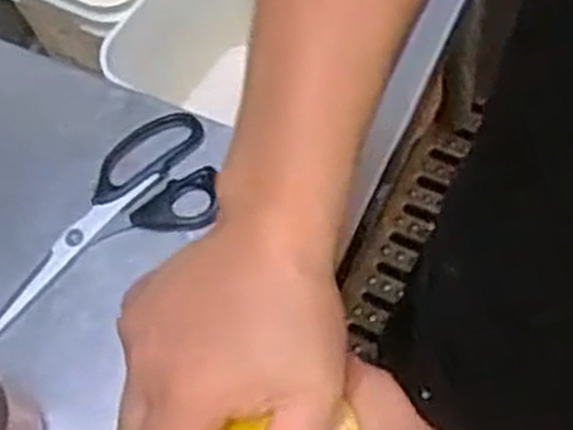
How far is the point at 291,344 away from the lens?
1.218 ft

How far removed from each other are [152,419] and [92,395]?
31.7 centimetres

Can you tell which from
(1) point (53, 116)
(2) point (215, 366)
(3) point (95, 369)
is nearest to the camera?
(2) point (215, 366)

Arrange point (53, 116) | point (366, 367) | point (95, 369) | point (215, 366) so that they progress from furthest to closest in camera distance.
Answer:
point (53, 116) > point (95, 369) > point (366, 367) > point (215, 366)

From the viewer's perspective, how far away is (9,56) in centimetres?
79.5

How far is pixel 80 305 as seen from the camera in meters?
0.703

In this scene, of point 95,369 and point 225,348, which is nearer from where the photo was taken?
point 225,348

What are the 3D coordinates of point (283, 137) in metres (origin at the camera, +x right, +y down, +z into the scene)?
(-0.001, -0.032, 0.381)

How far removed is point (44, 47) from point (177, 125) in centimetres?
41.4

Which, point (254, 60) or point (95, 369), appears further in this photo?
point (95, 369)

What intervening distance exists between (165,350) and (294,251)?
0.065m

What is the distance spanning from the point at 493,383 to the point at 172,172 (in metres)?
0.373

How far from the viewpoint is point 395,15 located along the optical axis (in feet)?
1.246

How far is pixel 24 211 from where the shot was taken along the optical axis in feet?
2.404

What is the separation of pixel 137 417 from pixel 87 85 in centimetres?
44.1

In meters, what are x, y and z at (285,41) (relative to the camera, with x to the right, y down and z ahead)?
(0.000, -0.072, 0.383)

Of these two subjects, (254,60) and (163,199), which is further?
(163,199)

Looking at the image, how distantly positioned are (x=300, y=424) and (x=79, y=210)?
0.414 metres

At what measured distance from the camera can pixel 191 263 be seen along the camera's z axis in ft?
1.295

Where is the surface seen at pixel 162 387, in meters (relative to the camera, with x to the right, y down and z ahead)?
(-0.049, 0.068, 0.372)

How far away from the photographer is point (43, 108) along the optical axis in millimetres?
766

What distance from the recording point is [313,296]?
0.377 m

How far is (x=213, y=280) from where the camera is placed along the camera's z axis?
38.1 centimetres
